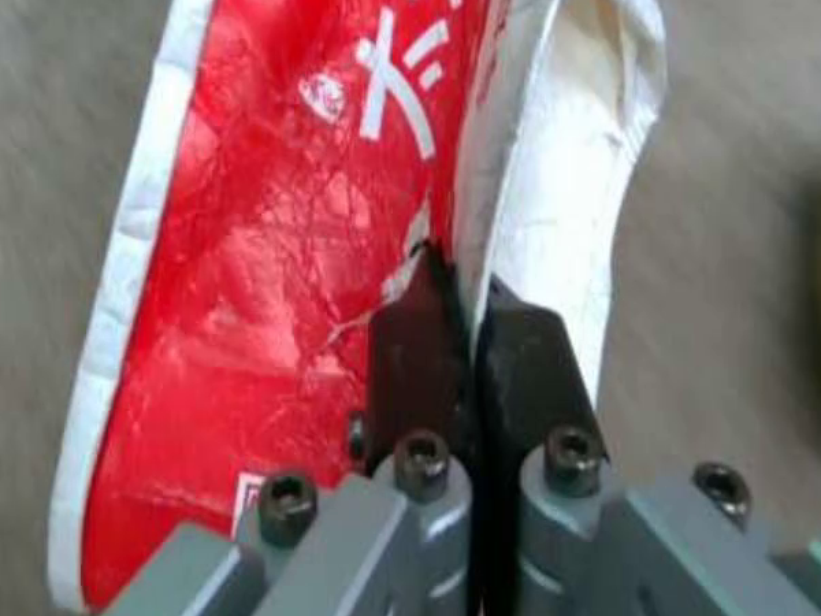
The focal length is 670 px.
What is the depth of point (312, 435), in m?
0.14
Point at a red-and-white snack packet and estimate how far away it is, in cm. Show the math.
Location: (413, 52)
Edges: (132, 157), (609, 267)
Size in the image = √((609 − 132)² + (267 − 157)²) = 490 px
Real size ≈ 10.4 cm
Distance = focal length × real size ÷ size in the image = 670 × 10.4 ÷ 490 = 14.2 cm
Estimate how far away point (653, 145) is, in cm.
20.9
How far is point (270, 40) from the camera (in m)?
0.15
